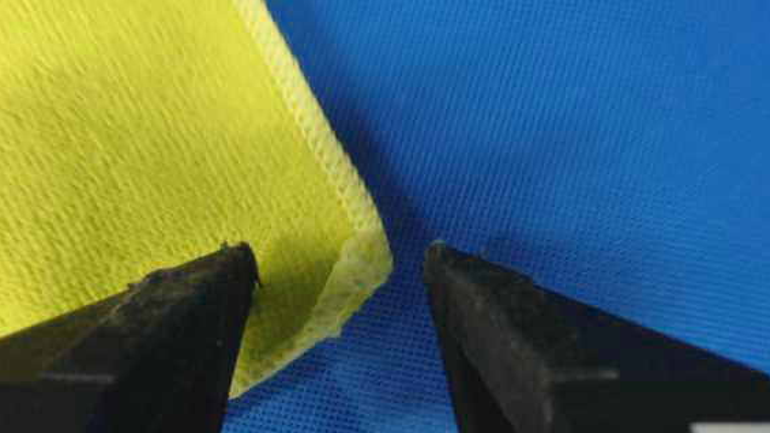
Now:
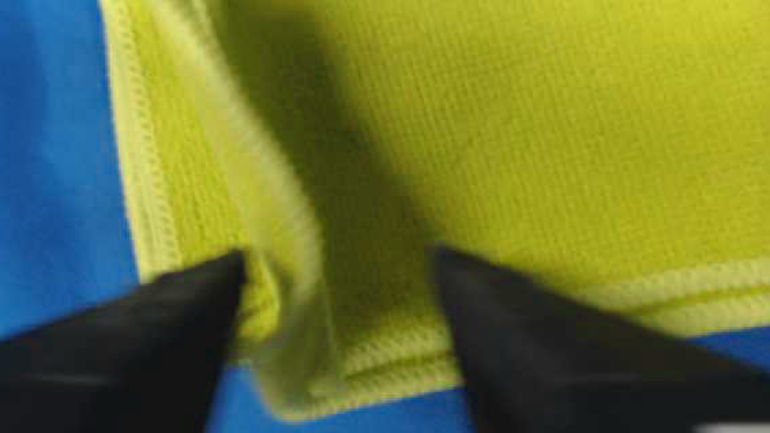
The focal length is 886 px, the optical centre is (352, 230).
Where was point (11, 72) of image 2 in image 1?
out of view
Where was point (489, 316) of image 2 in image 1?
on the gripper
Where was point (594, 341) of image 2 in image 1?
on the gripper
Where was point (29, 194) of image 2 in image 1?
out of view
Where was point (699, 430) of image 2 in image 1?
on the gripper
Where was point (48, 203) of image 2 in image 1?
out of view
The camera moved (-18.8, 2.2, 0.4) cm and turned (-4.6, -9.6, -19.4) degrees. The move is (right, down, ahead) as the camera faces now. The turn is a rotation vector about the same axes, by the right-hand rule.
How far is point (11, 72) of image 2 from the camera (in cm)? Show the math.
Match in image 1: out of view, so can't triangulate
Depth: about 22.7 cm
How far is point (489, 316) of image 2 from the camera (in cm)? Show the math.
Match in image 1: it moves with the camera, so can't triangulate
Depth: about 12.0 cm
